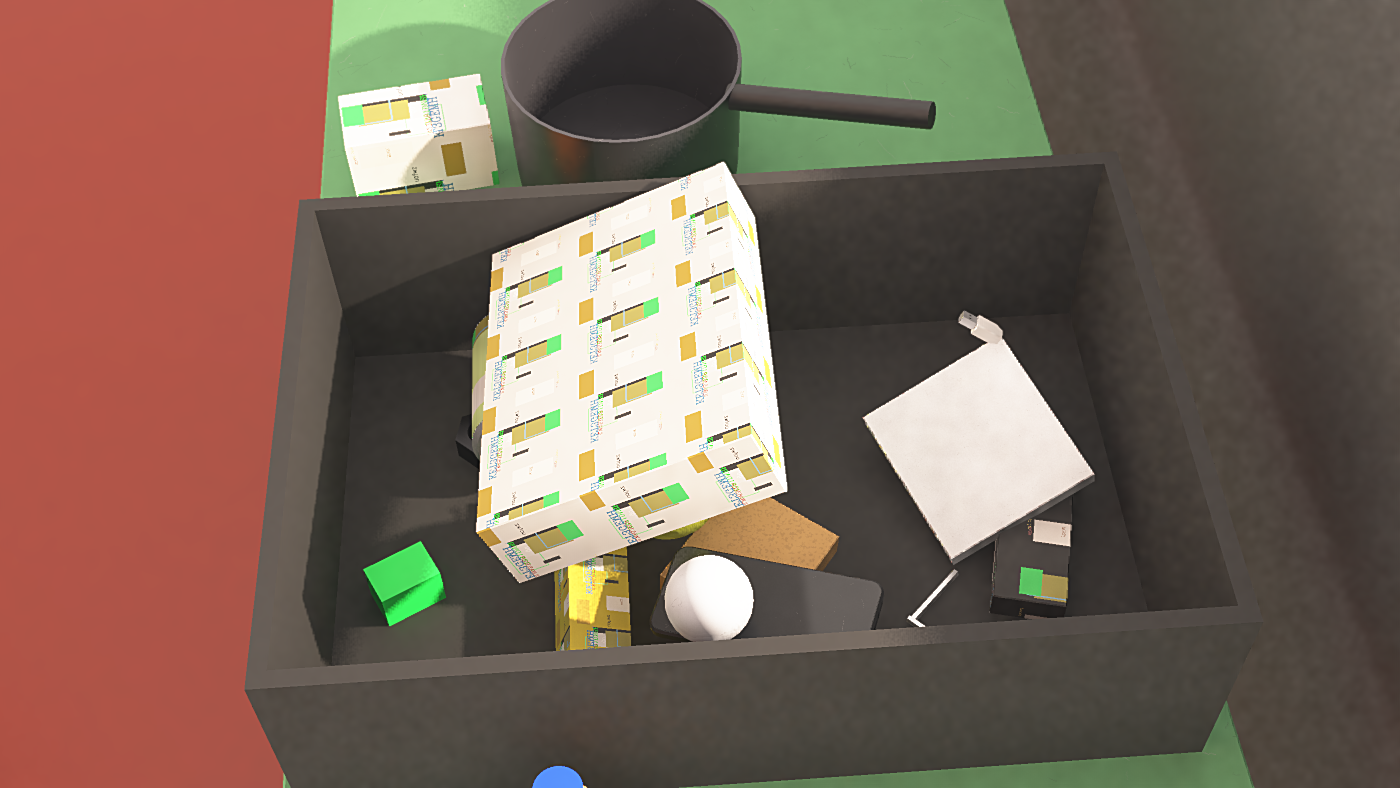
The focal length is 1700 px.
Of the surface at (1362, 142) and the box located at (419, 138), which one is farther from the camera? Answer: The box located at (419, 138).
Check if the surface at (519, 175) is closer to camera than the block located at (405, 583). Answer: No.
Let me know the depth of the ball located at (708, 599). Use centimetres. Answer: 105.9 centimetres.
What depth would a depth sensor at the camera report for the surface at (467, 640)? Use centimetres. Answer: 119.8 centimetres.
Tell me the distance between the camera and the surface at (525, 541). Use centimetres. Answer: 106.7 centimetres.
Compare the surface at (378, 350) with the surface at (541, 690): which one is closer to the camera? Answer: The surface at (541, 690).
